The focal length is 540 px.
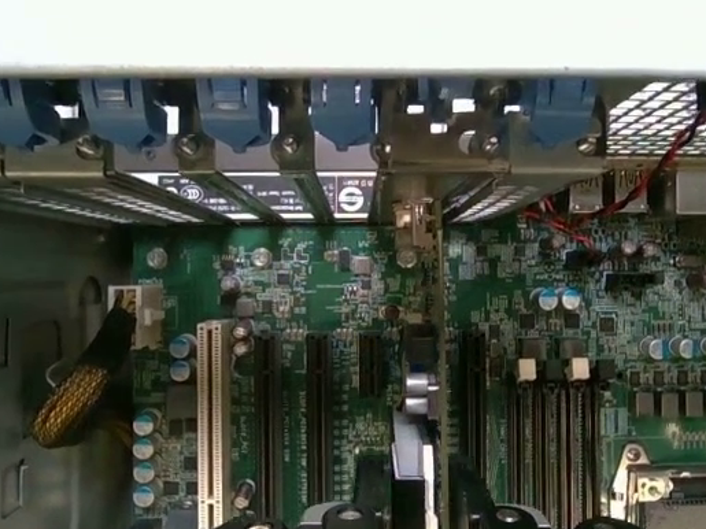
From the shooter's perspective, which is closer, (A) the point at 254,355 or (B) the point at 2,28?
(B) the point at 2,28

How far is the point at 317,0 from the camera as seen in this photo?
0.068m

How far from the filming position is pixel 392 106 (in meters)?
0.108

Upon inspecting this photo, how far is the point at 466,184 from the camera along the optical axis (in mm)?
124

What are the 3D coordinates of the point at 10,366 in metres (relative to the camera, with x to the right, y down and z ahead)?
(-0.097, 0.029, 0.156)

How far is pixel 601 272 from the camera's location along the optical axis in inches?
8.60

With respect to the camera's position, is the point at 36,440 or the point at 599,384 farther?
the point at 599,384

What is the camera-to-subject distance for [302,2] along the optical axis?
68 millimetres

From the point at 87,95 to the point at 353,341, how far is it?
0.145m

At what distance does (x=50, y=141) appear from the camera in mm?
106

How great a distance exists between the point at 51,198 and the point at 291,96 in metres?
0.072

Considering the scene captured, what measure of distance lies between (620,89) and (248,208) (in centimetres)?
11.7

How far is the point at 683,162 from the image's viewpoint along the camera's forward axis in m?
0.187

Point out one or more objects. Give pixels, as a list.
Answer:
- gpu (417, 478)

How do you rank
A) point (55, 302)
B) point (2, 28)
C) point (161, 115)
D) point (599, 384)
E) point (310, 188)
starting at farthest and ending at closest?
point (599, 384) > point (55, 302) > point (310, 188) > point (161, 115) > point (2, 28)

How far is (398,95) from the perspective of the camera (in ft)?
0.347

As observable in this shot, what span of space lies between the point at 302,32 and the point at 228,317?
0.166m

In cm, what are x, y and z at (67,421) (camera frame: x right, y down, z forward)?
(-7.8, 4.3, 15.1)
